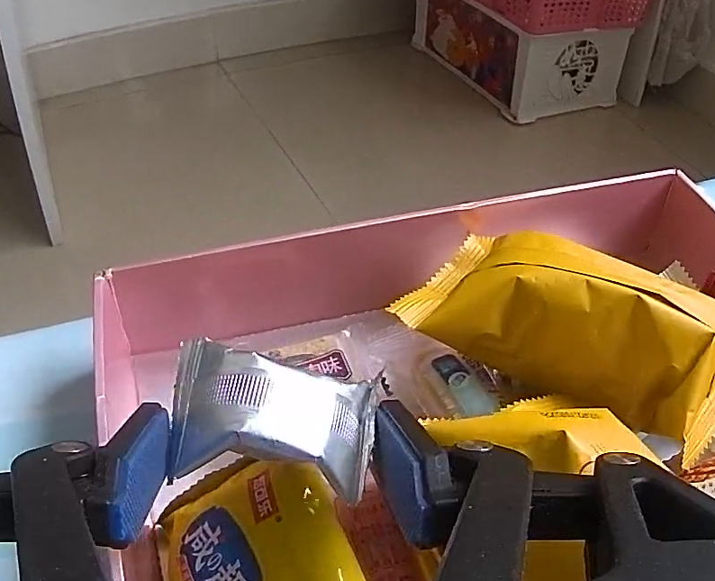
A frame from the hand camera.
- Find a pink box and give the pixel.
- (272,277)
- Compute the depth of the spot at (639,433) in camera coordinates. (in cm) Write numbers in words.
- eighteen centimetres
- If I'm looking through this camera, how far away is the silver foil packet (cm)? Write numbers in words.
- fourteen centimetres
